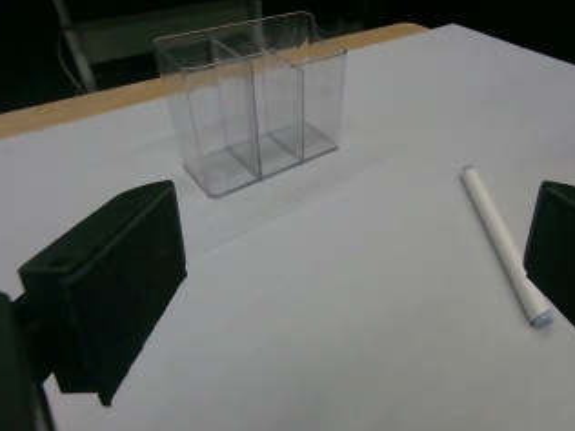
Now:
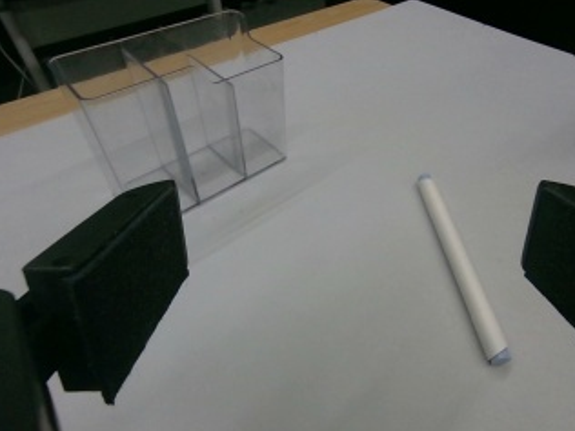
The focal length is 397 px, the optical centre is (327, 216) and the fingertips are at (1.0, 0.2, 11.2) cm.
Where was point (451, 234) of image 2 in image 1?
[494, 215]
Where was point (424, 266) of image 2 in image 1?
[468, 242]
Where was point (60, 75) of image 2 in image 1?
[162, 53]
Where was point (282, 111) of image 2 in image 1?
[340, 103]
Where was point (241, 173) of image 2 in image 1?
[298, 157]
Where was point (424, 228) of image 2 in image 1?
[468, 212]
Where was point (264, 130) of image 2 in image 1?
[320, 122]
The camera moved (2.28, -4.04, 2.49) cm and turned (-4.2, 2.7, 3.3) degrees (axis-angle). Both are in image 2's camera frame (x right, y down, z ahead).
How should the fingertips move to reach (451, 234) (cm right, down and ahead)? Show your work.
Same point in image 1: (494, 215)
Lens distortion: small
Corrected for the turn = (494, 215) rotated by (4.2, -2.7, -3.3) degrees = (472, 177)
Parallax in y = 177 - 234 = -57 px
Pixels from centre = 177 - 216 = -39 px
Depth = (focal length · move down - pixels from centre · move ahead) / parallax = (397 · (-4.04) - (-39) · 2.49) / (-57) = (-1603.88 - (-97.11)) / (-57) = -1506.77 / (-57) = 26.4 cm
Right of the camera = (x - centre x) · depth / focal length = (451 - 327) · 26.4 / 397 = 8.2 cm
Down from the camera = (y - centre y) · depth / focal length = (234 - 216) · 26.4 / 397 = 1.2 cm
From the fingertips = (right, down, depth) - fingertips = (8.2, 1.2, 26.4) - (1.0, 0.2, 11.2) = (7.2, 1.0, 15.2) cm
Between the fingers? no
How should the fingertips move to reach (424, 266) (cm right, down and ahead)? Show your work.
Same point in image 1: (468, 242)
Lens distortion: small
Corrected for the turn = (468, 242) rotated by (4.2, -2.7, -3.3) degrees = (447, 205)
Parallax in y = 205 - 266 = -61 px
Pixels from centre = 205 - 216 = -11 px
Depth = (focal length · move down - pixels from centre · move ahead) / parallax = (397 · (-4.04) - (-11) · 2.49) / (-61) = (-1603.88 - (-27.39)) / (-61) = -1576.49 / (-61) = 25.8 cm
Right of the camera = (x - centre x) · depth / focal length = (424 - 327) · 25.8 / 397 = 6.3 cm
Down from the camera = (y - centre y) · depth / focal length = (266 - 216) · 25.8 / 397 = 3.2 cm
From the fingertips = (right, down, depth) - fingertips = (6.3, 3.2, 25.8) - (1.0, 0.2, 11.2) = (5.3, 3.0, 14.6) cm
Between the fingers? no
